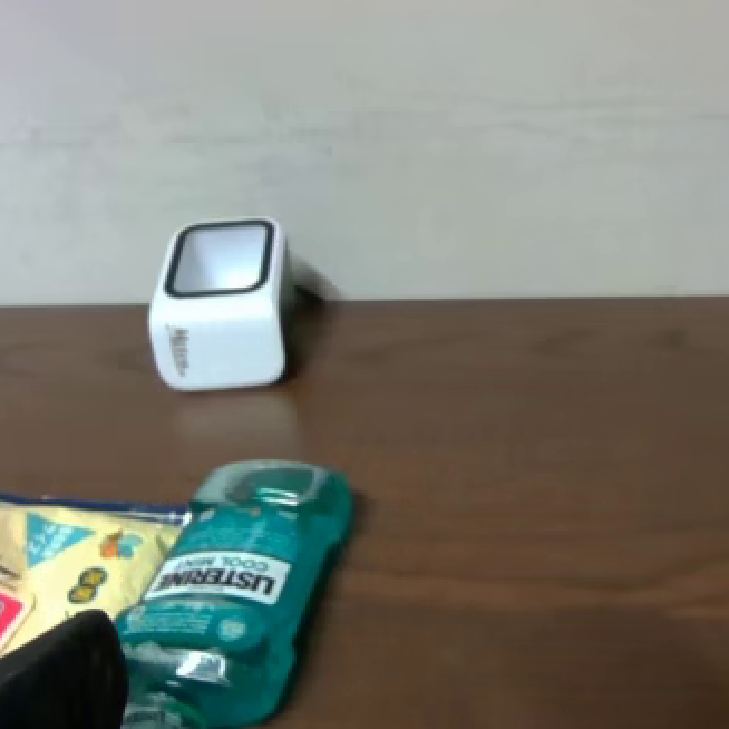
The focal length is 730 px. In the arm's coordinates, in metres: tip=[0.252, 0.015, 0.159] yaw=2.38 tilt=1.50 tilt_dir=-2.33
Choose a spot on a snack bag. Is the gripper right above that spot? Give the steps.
Snack bag: at (1, 569)
Going straight down, the gripper lands: below the picture
Error right in the picture ≈ -0.205 m
Error up in the picture ≈ 0.163 m
Picture right, in the arm's axes = (cos(yaw), sin(yaw)) = (cos(2.38), sin(2.38)) = (-0.724, 0.690)
Picture up, in the arm's axes = (-sin(yaw), cos(yaw)) = (-0.690, -0.724)
Move = error right × picture right + error up × picture up = -0.205 × (-0.724, 0.690) + 0.163 × (-0.690, -0.724) = (0.036, -0.259) m
Target = tip + move = (0.252, 0.015) + (0.036, -0.259) = (0.288, -0.244) m
Length of the move = √(0.036² + (-0.259)²) = 0.261 m
Lined up (within 0.02 m)? 0.261 ≥ 0.02, so no
